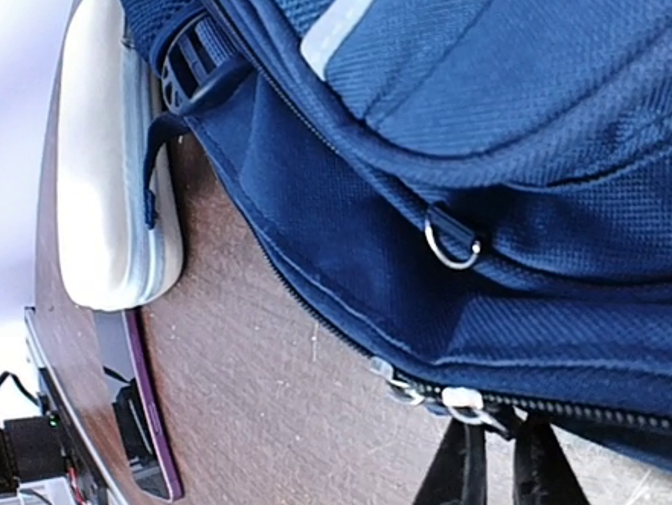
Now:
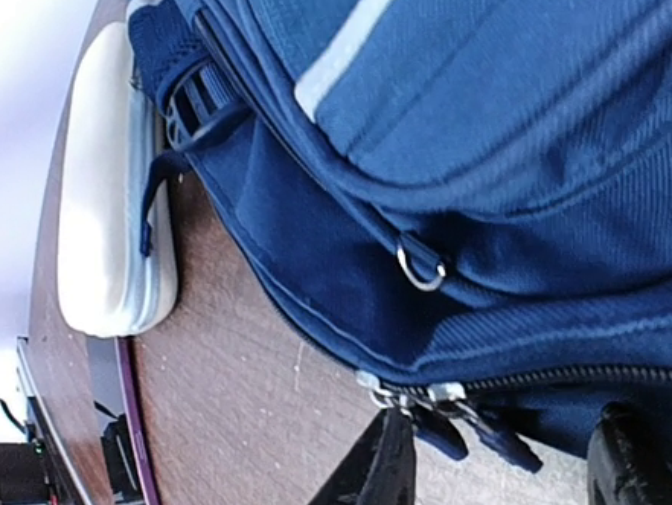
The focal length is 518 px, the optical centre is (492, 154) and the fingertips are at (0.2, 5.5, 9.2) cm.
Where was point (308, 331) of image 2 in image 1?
[320, 310]
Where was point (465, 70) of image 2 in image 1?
[508, 20]
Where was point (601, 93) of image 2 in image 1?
out of view
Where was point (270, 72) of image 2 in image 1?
[271, 24]
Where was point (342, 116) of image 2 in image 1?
[357, 74]
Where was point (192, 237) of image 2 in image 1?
[196, 201]
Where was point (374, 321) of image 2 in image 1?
[389, 296]
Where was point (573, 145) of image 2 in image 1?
[631, 109]
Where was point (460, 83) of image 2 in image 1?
[503, 35]
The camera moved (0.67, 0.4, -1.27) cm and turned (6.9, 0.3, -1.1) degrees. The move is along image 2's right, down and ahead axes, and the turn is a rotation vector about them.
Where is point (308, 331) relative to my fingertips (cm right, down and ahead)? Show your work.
Match in image 1: (320, 310)
Lens distortion: too large to triangulate
Depth by eye ≈ 11.0 cm
Right of the camera ≈ -4.3 cm
Down from the camera ≈ 4.1 cm
From the fingertips = (right, down, depth) - fingertips = (-4.3, 4.1, 11.0) - (0.2, 5.5, 9.2) = (-4.5, -1.4, 1.8) cm
Between the fingers? no
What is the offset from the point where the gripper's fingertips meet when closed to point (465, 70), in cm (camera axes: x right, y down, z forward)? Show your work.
Match in image 1: (508, 20)
Lens distortion: small
Corrected for the turn = (508, 20) rotated by (-6.9, -0.3, 1.1) degrees = (507, 85)
Disparity in x = 507 - 465 = 42 px
Pixels from centre = 507 - 492 = 15 px
Depth = (focal length * move right - pixels from centre * move ahead) / disparity = (518 * 0.67 - 15 * (-1.27)) / 42 = (347.06 - (-19.05)) / 42 = 366.11 / 42 = 8.7 cm
Right of the camera = (x - centre x) * depth / focal length = (465 - 492) * 8.7 / 518 = -0.5 cm
Down from the camera = (y - centre y) * depth / focal length = (70 - 154) * 8.7 / 518 = -1.4 cm
From the fingertips = (right, down, depth) - fingertips = (-0.5, -1.4, 8.7) - (0.2, 5.5, 9.2) = (-0.7, -6.9, -0.5) cm
Between the fingers? no
